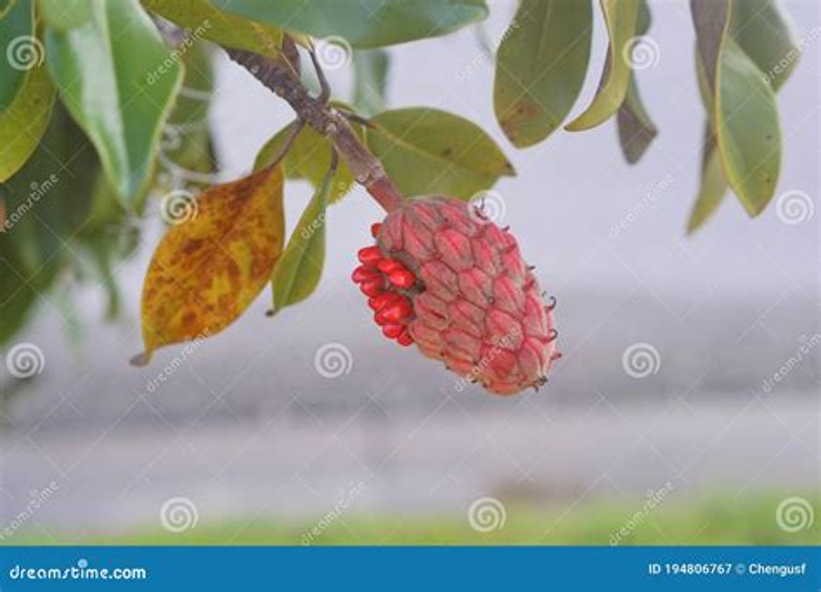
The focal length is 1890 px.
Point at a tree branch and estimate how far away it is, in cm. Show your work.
Location: (323, 125)
Edges: (226, 49), (400, 201)
Span in pixels = √((400 - 226)² + (201 - 49)²) = 231 px
Real span ≈ 9.3 cm
Depth = focal length × real span / span in pixels = 1890 × 9.3 / 231 = 76.1 cm
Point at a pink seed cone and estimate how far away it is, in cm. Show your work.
Location: (466, 293)
Edges: (399, 208), (539, 385)
Span in pixels = √((539 - 399)² + (385 - 208)²) = 226 px
Real span ≈ 8.9 cm
Depth = focal length × real span / span in pixels = 1890 × 8.9 / 226 = 74.4 cm
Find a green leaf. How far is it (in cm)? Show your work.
Location: (303, 251)
Edges: (276, 312), (331, 170)
Span in pixels = √((331 - 276)² + (312 - 170)²) = 152 px
Real span ≈ 6.5 cm
Depth = focal length × real span / span in pixels = 1890 × 6.5 / 152 = 80.8 cm
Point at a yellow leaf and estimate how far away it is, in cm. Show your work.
Location: (213, 260)
Edges: (137, 362), (281, 168)
Span in pixels = √((281 - 137)² + (362 - 168)²) = 242 px
Real span ≈ 9.9 cm
Depth = focal length × real span / span in pixels = 1890 × 9.9 / 242 = 77.3 cm
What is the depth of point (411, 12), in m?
0.73
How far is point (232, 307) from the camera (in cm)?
78.1
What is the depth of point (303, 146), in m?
0.79
